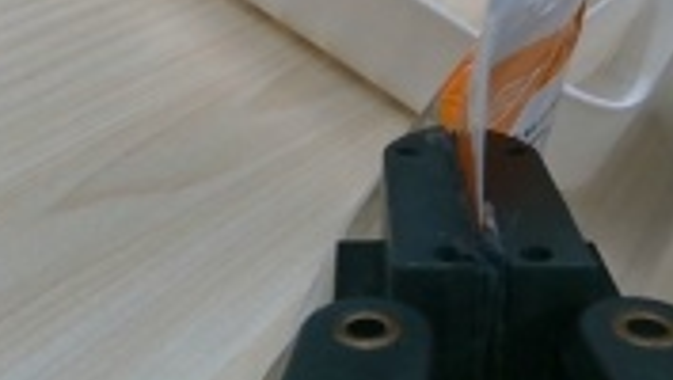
[INFO] distance to the surface at 184,340 minus distance to the surface at 617,340: 0.154 m
[INFO] range to the surface at 275,256: 0.255 m
[INFO] the surface at 115,366 depth: 0.213 m
[INFO] the surface at 9,146 → the surface at 115,366 length: 0.087 m
[INFO] farther target (the surface at 89,370, the surface at 123,81): the surface at 123,81
[INFO] real distance the surface at 275,256 to the surface at 123,81: 0.092 m
[INFO] the surface at 9,146 depth estimate: 0.259 m
